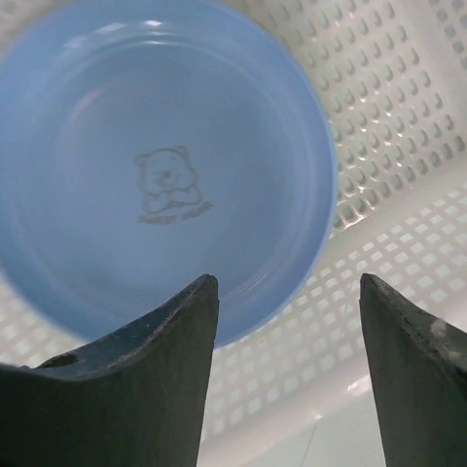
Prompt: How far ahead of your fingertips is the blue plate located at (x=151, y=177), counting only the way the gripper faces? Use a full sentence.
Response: The blue plate lies ahead of the gripper tips, along the gripper axis, by 10.4 centimeters.

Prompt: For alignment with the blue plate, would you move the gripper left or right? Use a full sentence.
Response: Compared with the jaws, the blue plate is off to the left.

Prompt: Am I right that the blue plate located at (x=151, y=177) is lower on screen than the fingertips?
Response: No.

